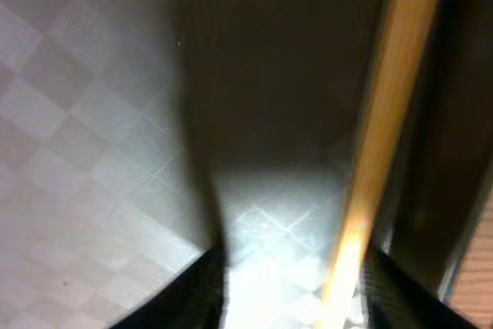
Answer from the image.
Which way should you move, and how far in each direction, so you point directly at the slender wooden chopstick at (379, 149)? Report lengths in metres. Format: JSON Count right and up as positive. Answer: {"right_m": 0.02, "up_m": 0.04}
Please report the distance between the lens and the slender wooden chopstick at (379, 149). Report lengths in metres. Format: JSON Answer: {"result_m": 0.08}
